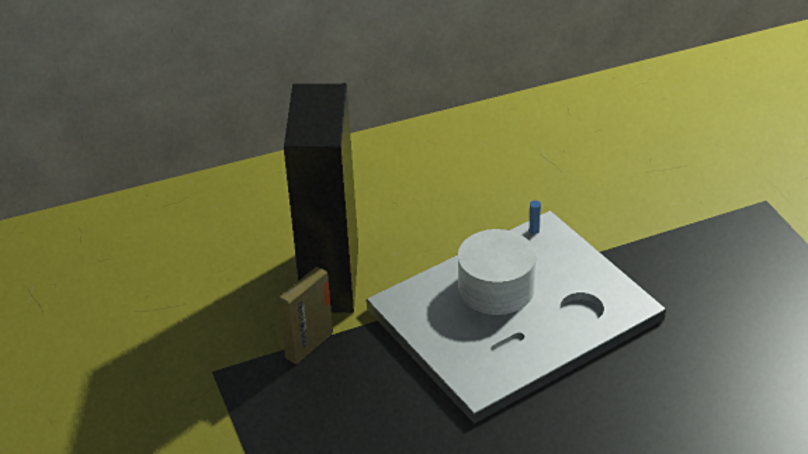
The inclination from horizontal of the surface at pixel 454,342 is 0°.
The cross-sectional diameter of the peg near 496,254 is 5 cm.
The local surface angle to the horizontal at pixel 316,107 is 0°.
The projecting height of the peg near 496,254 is 3 cm.
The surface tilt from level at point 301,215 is 90°.
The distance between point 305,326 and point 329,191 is 9 cm.
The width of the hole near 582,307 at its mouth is 3 cm.
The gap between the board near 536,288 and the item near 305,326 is 3 cm.
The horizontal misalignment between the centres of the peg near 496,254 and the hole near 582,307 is 6 cm.
